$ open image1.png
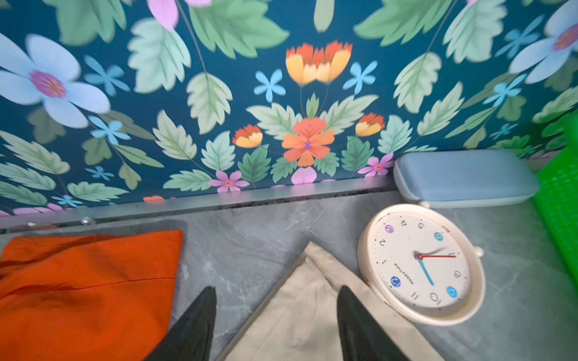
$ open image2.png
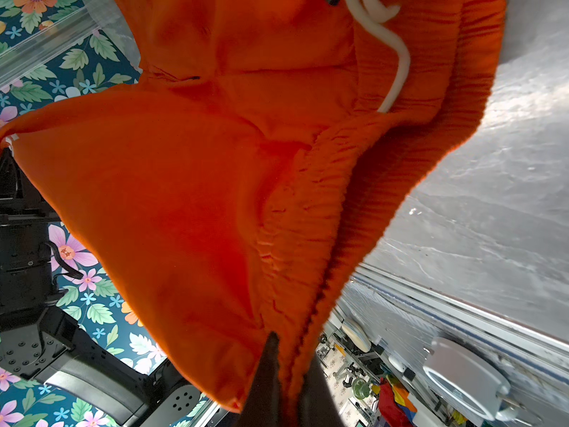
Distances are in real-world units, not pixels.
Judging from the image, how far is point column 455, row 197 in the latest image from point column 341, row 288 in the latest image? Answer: The 3D distance between point column 455, row 197 in the latest image and point column 341, row 288 in the latest image comes to 5.2 inches.
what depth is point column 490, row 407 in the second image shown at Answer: The estimated depth of point column 490, row 407 in the second image shown from the camera is 11.1 inches.
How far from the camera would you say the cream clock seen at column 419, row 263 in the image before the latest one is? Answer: Seen from the camera, the cream clock seen at column 419, row 263 in the image before the latest one lies at a depth of 9.2 inches.
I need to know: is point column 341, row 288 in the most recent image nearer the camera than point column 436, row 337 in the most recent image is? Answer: yes
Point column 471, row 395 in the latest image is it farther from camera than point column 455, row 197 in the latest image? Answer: yes
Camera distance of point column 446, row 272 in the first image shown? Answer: In camera coordinates, point column 446, row 272 in the first image shown has a depth of 9.0 inches.
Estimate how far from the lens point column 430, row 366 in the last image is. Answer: Along the camera's viewing axis, point column 430, row 366 in the last image is 12.6 inches out.
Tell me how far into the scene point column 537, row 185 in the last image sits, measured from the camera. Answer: Measured from the camera, point column 537, row 185 in the last image is 4.8 inches away.
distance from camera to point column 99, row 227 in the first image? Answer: The distance from the camera to point column 99, row 227 in the first image is 11.8 inches.
